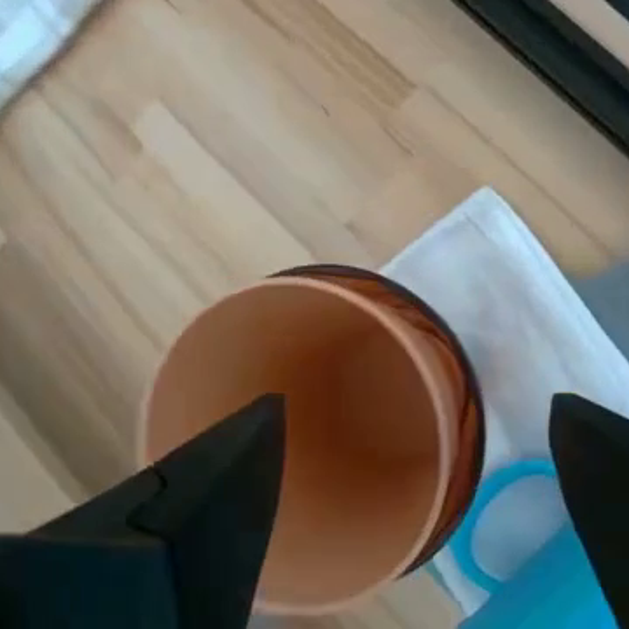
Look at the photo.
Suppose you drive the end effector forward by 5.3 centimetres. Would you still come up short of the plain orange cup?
yep
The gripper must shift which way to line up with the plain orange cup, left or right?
left
